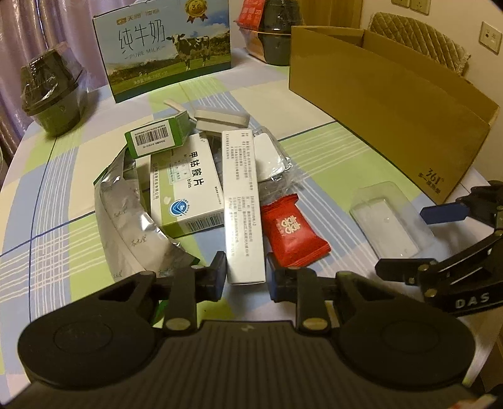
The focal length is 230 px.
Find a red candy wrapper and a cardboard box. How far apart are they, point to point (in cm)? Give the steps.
Red candy wrapper: pixel (295, 246), depth ≈ 18.9 cm
Cardboard box: pixel (420, 114), depth ≈ 20.3 cm
Offset across the image ≈ 21.0 cm
Depth offset = 20.3 - 18.9 = 1.4 cm
Distance = √(offset across the image² + depth offset²) = √(21.0² + 1.4²) = 21.0 cm
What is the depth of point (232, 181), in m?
0.176
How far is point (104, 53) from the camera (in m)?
0.314
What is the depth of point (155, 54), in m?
0.373
